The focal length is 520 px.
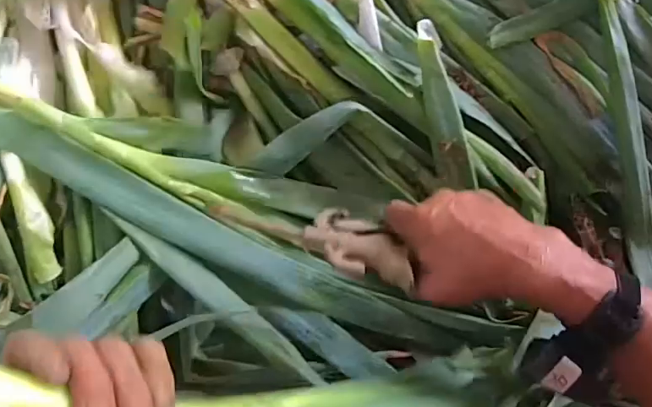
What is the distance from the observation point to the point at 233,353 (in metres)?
0.562

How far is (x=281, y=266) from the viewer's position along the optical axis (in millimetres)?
512

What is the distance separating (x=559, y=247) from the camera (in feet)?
1.095

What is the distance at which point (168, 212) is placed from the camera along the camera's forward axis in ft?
1.575

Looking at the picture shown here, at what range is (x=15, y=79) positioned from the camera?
0.453 m

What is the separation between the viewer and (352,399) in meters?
0.320

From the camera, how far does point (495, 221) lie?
352 millimetres

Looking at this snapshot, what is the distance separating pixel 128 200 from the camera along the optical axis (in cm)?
46.8

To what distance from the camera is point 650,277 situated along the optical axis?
20.20 inches

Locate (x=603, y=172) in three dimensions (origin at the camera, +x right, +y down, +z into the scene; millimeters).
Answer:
(336, -29, 563)
